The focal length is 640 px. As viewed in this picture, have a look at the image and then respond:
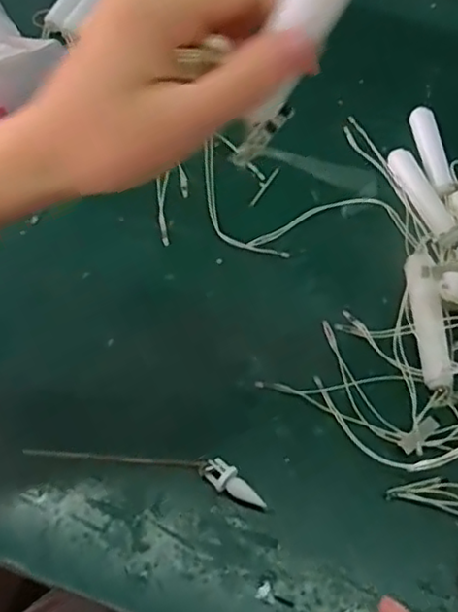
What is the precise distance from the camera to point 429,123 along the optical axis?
505 mm

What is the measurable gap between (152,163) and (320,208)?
0.261m

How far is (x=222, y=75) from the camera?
0.701 ft

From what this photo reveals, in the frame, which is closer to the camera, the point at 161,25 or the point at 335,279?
the point at 161,25

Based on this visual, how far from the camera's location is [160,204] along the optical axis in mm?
466

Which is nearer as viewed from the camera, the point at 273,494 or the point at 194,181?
the point at 273,494

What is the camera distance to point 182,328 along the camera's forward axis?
1.377 feet

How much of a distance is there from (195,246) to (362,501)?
0.679 ft

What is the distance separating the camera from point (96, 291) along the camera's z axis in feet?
1.429

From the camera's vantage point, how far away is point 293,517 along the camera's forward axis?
1.168ft

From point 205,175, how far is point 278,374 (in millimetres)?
177

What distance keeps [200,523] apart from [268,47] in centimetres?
25.3

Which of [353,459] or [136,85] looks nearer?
[136,85]

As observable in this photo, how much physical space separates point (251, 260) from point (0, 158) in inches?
9.21

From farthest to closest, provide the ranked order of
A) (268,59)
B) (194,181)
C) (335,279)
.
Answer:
1. (194,181)
2. (335,279)
3. (268,59)

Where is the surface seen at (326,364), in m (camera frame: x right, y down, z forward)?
(0.062, 0.036, 0.401)

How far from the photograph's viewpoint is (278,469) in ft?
1.209

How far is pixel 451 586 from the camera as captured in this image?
0.334 metres

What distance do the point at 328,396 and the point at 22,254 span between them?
0.235m

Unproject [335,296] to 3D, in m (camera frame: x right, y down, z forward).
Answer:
(0.073, -0.007, 0.430)

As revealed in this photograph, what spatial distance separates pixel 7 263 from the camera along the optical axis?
44.9 cm

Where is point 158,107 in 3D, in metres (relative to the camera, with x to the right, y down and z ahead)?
(-0.024, -0.068, 0.215)

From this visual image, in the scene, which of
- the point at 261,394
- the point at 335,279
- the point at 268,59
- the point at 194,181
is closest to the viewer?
the point at 268,59
